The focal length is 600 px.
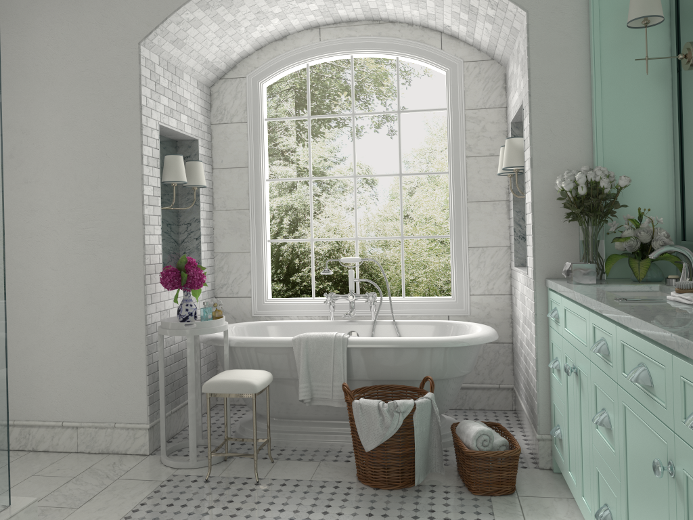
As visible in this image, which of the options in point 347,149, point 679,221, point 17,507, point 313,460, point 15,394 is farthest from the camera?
point 347,149

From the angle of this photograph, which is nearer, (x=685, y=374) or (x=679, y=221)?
(x=685, y=374)

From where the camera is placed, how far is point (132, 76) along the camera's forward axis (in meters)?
4.01

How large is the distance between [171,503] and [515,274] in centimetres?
280

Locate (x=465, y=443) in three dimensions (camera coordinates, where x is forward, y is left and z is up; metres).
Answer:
(3.34, -0.66, -1.16)

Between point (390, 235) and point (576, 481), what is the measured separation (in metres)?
7.28

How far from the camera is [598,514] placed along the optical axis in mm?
2335

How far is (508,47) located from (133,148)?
107 inches

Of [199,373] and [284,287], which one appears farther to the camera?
[284,287]

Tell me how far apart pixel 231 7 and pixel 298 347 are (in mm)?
2429

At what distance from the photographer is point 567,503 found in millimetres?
3131

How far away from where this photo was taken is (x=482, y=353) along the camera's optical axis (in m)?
4.83

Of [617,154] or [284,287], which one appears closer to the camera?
[617,154]

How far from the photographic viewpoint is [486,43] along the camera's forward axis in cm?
459

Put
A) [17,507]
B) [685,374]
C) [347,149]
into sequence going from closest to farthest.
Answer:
[685,374] → [17,507] → [347,149]

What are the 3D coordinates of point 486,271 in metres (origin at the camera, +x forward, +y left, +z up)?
(4.82, -1.13, -0.30)

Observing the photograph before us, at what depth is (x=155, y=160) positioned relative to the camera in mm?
4181

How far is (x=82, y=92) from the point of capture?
407 centimetres

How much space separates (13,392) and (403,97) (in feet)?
24.6

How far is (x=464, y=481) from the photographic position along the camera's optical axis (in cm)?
341

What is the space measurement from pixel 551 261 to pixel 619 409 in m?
1.55

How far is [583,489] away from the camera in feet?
9.09

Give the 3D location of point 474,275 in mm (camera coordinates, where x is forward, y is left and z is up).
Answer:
(4837, -1034, -332)
